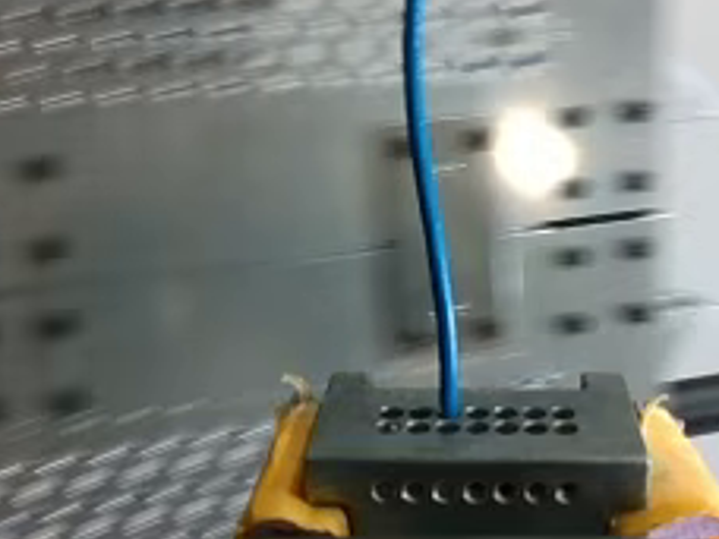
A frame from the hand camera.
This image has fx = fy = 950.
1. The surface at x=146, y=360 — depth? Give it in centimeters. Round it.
39 centimeters or so.
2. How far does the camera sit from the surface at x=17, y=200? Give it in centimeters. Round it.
Roughly 38 centimeters.
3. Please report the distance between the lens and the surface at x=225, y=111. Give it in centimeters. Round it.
38 centimeters from the camera.
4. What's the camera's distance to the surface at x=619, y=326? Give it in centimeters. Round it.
Its depth is about 42 centimeters.
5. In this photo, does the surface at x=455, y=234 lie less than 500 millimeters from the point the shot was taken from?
Yep
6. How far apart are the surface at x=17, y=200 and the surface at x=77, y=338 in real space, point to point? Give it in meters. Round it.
roughly 0.06 meters
